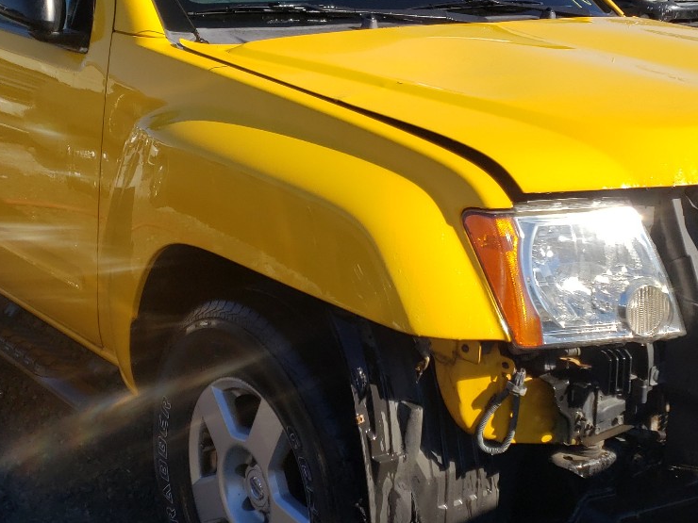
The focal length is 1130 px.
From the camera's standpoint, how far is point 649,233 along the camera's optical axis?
222 centimetres

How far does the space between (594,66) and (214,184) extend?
97cm

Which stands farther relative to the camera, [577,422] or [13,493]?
[13,493]

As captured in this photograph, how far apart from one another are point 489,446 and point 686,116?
30.9 inches

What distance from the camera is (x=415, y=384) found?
2232 millimetres

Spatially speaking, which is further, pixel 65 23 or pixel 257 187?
pixel 65 23

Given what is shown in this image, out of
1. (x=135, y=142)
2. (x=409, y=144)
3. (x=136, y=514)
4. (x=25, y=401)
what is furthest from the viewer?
(x=25, y=401)

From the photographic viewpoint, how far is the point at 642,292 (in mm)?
2158

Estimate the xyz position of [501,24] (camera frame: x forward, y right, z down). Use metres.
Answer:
(3.26, 0.44, -0.69)

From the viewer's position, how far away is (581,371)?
222 cm

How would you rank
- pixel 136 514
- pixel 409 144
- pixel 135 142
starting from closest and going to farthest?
1. pixel 409 144
2. pixel 135 142
3. pixel 136 514

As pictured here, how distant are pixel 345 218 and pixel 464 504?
0.63 meters

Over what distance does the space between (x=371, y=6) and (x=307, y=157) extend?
113 cm

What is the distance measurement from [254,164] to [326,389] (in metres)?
0.50

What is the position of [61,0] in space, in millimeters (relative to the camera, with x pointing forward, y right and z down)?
(2947, -754, -686)

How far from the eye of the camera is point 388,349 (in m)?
2.24

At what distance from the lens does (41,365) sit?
342 cm

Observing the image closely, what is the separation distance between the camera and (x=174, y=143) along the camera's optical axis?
2.60 metres

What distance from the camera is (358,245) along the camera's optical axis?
211 centimetres

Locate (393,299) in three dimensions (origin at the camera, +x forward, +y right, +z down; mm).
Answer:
(2049, 81, 67)

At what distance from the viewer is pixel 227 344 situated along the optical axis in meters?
2.58

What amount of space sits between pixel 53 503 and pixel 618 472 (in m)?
1.92

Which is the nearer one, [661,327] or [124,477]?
[661,327]
